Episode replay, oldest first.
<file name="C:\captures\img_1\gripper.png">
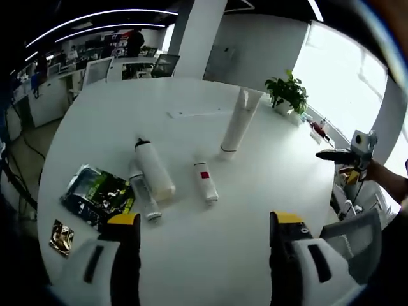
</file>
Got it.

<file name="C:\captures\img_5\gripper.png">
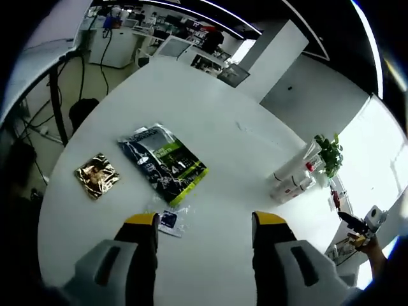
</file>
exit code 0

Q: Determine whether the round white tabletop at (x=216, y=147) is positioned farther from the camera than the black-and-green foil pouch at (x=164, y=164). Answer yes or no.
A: yes
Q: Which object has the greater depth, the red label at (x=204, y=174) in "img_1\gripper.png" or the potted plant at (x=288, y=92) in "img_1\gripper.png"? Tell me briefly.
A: the potted plant
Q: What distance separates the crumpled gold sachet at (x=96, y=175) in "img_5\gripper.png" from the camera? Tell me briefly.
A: 152 mm, roughly.
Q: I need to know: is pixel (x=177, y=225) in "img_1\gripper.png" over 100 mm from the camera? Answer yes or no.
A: yes
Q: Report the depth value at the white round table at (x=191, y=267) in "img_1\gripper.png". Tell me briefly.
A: About 147 mm.
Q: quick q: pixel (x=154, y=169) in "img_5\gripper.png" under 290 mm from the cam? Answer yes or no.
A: yes
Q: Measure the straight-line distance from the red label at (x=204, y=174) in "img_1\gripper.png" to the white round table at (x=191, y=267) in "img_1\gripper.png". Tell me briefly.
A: Just about 173 mm.
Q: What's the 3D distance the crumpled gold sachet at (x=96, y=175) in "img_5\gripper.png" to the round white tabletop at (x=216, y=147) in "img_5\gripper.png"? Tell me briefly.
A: It's about 282 mm.
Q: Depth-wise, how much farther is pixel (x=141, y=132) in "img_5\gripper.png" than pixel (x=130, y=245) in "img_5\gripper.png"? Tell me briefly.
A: Pixel (x=141, y=132) in "img_5\gripper.png" sits 198 mm further back.
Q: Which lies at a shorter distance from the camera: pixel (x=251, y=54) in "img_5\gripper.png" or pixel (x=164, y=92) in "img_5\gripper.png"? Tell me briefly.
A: Pixel (x=164, y=92) in "img_5\gripper.png", I think.
